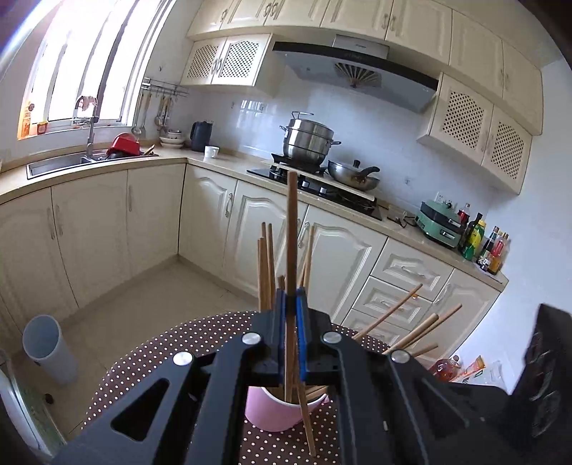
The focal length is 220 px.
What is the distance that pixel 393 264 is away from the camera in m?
0.98

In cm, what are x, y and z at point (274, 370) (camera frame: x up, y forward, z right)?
(-4.6, 6.8, -0.5)

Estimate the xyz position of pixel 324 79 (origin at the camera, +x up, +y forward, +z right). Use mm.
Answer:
(1112, 1216, 257)

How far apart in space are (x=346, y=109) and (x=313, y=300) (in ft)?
4.22

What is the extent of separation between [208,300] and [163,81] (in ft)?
5.51

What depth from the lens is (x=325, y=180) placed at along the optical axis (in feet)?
3.63

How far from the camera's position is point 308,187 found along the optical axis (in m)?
1.13

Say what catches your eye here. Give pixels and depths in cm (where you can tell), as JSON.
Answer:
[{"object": "brown polka-dot cloth", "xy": [161, 358]}, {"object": "grey bin", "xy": [50, 351]}, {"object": "pink cup", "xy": [275, 411], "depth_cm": 16.4}, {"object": "upright chopstick", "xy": [291, 233], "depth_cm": 10.5}, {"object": "bottle", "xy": [443, 368]}]

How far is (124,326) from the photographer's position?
0.85m

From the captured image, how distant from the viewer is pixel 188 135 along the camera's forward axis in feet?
5.47

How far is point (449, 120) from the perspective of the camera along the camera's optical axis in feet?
2.76

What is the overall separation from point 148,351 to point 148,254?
3.804 feet

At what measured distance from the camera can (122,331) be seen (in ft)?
2.70

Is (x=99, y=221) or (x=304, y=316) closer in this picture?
(x=304, y=316)

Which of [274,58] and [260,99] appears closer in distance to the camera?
[274,58]

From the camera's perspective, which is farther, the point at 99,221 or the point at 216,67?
the point at 216,67

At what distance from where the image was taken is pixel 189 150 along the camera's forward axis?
4.680 ft

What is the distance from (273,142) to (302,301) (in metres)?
1.67
